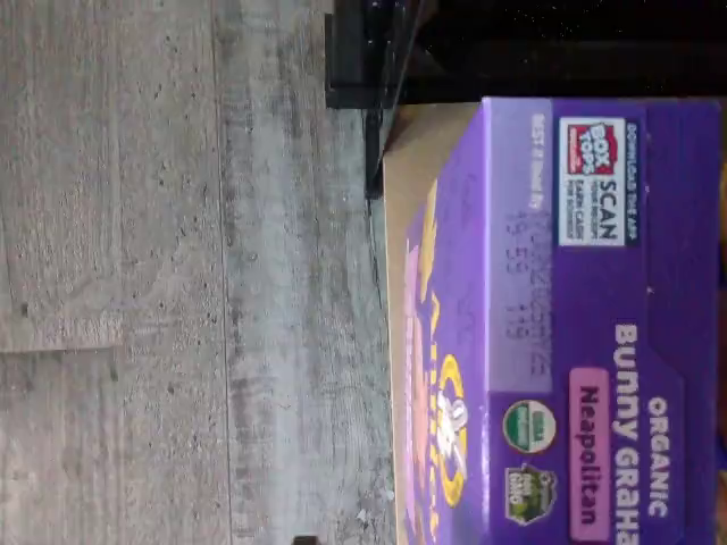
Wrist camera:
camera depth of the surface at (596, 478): 127mm
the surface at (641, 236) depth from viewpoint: 130mm
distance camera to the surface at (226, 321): 394mm
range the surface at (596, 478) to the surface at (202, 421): 298mm
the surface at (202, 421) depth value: 388mm
